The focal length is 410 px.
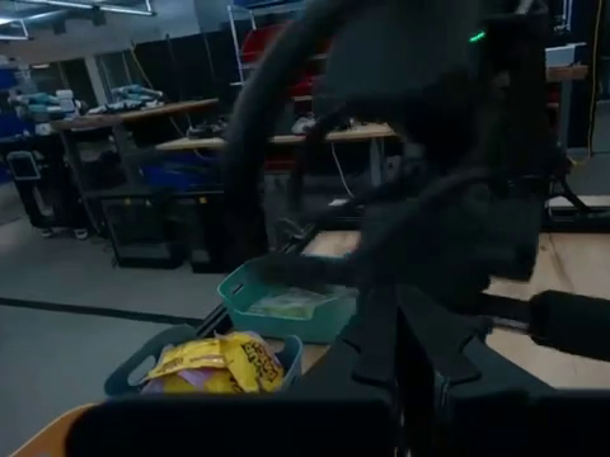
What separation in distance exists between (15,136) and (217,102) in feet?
5.29

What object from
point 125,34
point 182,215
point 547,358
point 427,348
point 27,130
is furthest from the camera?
point 125,34

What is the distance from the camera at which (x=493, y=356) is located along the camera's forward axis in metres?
0.06

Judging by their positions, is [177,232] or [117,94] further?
[117,94]

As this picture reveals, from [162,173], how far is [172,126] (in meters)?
0.73

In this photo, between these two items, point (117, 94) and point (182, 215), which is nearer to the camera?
point (182, 215)

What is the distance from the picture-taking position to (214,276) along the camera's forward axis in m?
2.65

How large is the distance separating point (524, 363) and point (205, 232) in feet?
7.98

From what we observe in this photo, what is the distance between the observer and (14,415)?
1.70 meters

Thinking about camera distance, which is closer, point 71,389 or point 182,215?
point 71,389

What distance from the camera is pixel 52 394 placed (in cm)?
178.7

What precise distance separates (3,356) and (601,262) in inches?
99.40

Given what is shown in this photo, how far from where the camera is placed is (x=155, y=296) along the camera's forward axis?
2.49 m

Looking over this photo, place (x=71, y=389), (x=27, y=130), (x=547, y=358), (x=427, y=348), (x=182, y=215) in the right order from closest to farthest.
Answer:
(x=427, y=348) < (x=547, y=358) < (x=71, y=389) < (x=182, y=215) < (x=27, y=130)

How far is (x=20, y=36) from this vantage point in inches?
186.87

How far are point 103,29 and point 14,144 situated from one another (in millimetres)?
1722

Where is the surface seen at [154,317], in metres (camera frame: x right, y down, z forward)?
(-0.789, 0.474, 2.260)

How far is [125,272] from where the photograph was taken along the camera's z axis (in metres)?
2.91

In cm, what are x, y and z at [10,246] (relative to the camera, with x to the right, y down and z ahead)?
(-249.2, 15.9, 376.0)

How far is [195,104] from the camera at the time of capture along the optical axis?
140.79 inches

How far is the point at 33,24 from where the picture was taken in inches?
184.24

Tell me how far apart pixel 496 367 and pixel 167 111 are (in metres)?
3.74

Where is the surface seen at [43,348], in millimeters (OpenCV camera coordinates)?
(-1268, 588, 2134)
